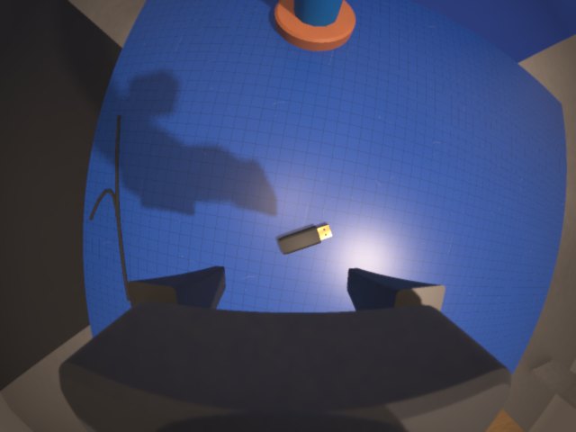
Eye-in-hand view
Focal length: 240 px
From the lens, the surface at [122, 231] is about 23.2 centimetres away.
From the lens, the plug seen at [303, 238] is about 22.9 centimetres away.
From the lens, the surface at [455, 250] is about 24.2 centimetres away.
